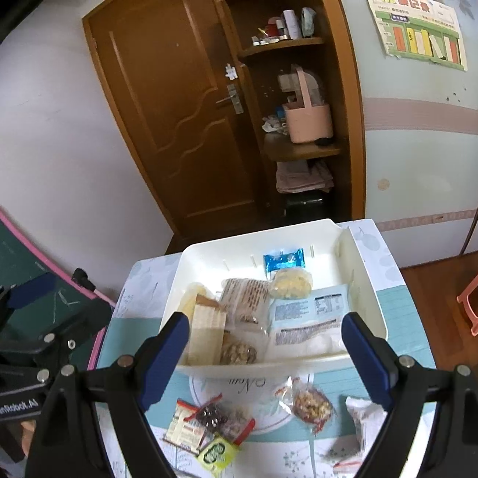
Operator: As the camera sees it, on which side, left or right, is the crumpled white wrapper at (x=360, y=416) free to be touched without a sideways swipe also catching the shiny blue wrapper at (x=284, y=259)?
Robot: Right
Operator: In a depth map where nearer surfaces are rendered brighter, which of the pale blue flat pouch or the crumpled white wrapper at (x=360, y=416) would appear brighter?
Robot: The crumpled white wrapper
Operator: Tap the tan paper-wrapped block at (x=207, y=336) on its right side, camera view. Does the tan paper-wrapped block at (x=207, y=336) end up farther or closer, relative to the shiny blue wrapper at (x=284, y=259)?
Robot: Farther
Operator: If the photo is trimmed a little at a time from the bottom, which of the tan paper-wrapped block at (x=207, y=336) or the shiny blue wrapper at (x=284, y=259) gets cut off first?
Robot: The tan paper-wrapped block
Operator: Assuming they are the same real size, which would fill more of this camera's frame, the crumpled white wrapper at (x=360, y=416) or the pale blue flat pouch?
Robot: The crumpled white wrapper
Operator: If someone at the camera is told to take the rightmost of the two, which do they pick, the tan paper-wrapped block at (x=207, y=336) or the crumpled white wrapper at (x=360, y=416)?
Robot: The crumpled white wrapper
